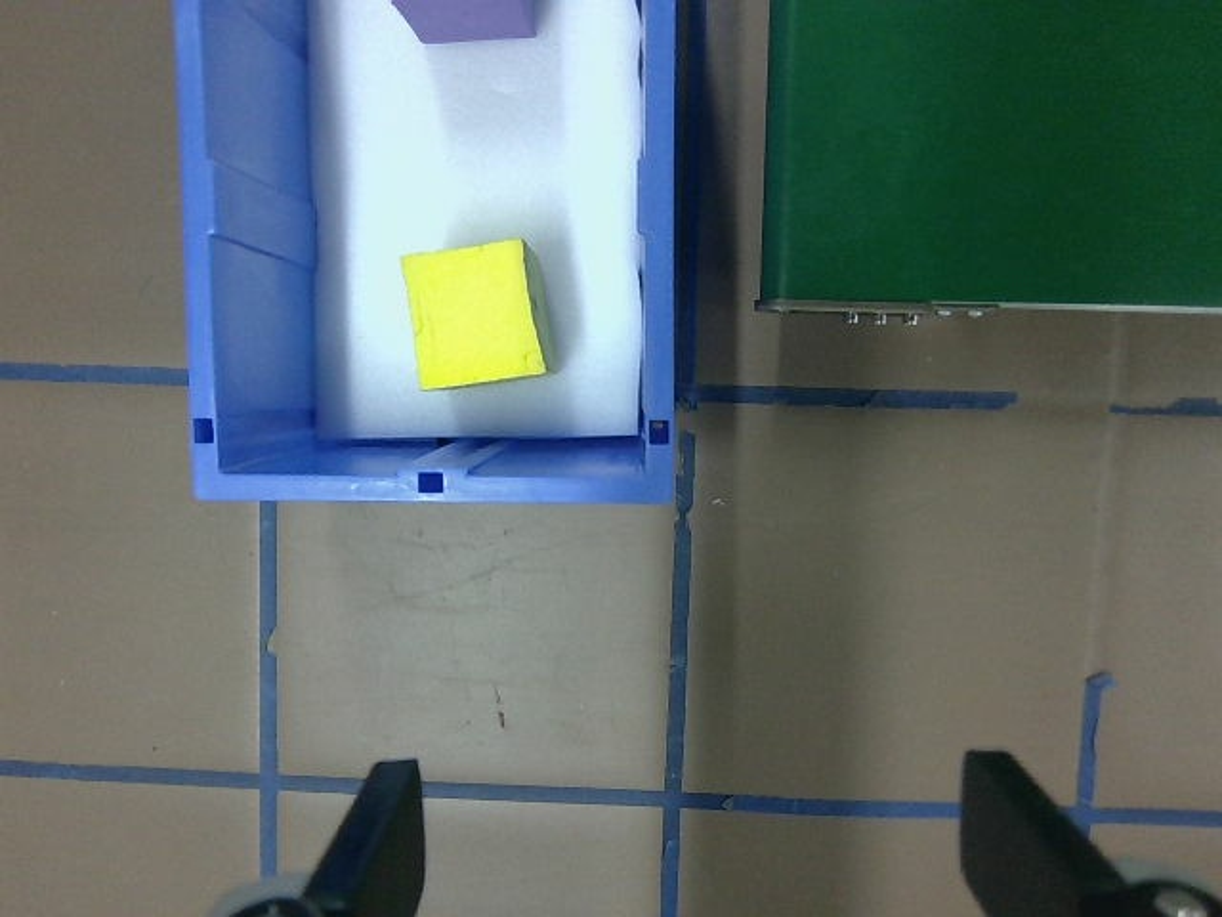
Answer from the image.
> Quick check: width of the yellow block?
approx. 6.0 centimetres
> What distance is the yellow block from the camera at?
approx. 41.4 centimetres
